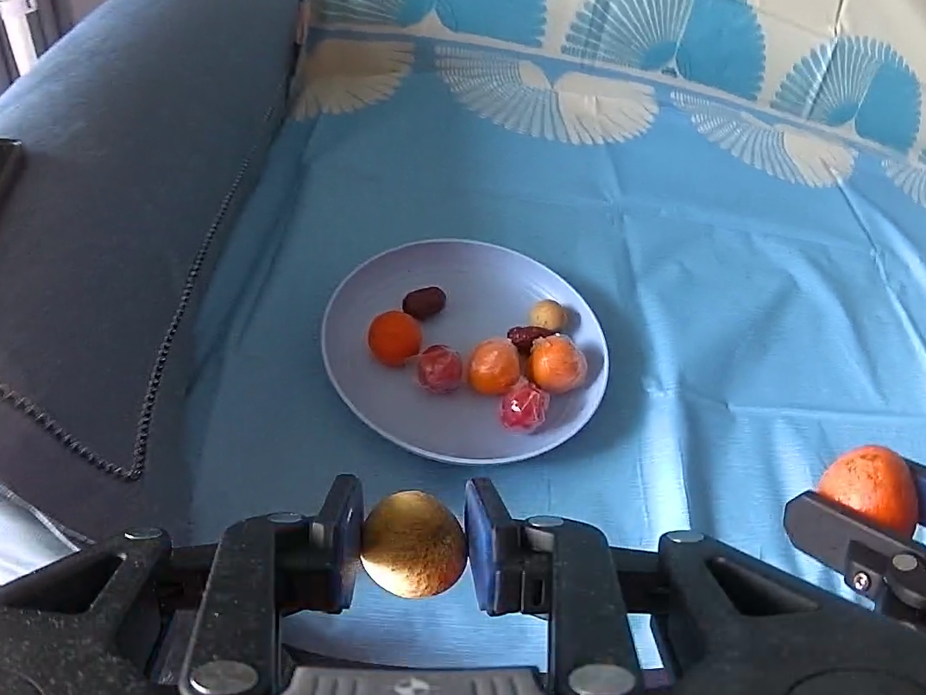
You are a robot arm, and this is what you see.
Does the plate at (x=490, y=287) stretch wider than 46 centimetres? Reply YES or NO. NO.
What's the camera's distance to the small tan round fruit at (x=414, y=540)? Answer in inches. 5.2 inches from the camera.
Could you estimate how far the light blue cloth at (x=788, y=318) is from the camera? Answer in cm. Depth: 50.0 centimetres.
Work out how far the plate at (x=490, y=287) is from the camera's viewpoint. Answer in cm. 48.3 centimetres from the camera.
